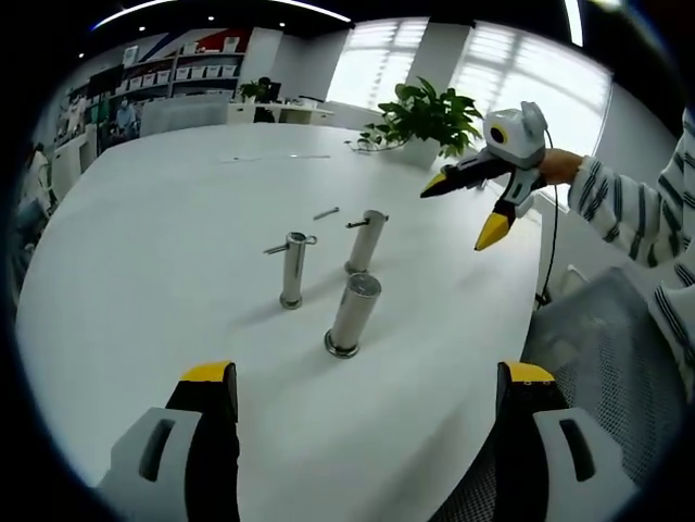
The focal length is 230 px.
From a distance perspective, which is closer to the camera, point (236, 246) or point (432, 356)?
point (432, 356)

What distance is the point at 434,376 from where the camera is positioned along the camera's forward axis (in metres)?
0.16

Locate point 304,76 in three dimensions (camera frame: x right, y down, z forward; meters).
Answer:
(-1.142, -3.772, 3.319)

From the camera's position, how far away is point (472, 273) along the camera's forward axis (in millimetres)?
306

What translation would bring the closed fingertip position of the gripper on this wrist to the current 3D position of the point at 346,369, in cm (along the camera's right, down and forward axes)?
(-1.4, 1.4, 3.6)

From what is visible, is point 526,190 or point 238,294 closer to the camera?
point 238,294

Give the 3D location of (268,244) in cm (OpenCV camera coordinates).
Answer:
(-9.8, -2.4, 22.9)

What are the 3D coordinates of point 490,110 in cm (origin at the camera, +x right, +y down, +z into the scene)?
(137.6, -167.4, 176.3)

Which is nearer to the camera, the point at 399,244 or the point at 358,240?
the point at 358,240

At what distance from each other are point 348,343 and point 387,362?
0.121 feet

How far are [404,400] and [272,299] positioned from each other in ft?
0.42

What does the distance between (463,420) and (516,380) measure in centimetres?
8.9

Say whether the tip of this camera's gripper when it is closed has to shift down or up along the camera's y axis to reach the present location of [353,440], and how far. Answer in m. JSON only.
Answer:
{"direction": "down", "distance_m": 0.048}

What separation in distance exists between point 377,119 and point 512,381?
334.7 centimetres

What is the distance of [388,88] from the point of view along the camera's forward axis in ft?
8.15

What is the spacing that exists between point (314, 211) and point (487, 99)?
8.713 feet

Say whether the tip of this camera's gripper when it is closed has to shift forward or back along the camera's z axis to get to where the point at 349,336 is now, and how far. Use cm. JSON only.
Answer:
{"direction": "forward", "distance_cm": 3.2}

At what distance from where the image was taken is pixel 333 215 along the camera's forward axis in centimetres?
31.2

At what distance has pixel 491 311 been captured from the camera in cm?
24.9

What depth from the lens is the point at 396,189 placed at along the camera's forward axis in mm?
484

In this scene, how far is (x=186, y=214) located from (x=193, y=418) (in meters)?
0.24

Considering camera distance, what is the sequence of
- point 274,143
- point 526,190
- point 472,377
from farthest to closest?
point 274,143 → point 526,190 → point 472,377

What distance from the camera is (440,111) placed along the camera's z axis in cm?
67.9

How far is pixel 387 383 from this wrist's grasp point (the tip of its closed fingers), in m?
0.05

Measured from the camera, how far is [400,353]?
17.3 centimetres

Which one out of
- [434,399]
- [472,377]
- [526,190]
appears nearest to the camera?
[434,399]

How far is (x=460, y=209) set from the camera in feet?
1.76
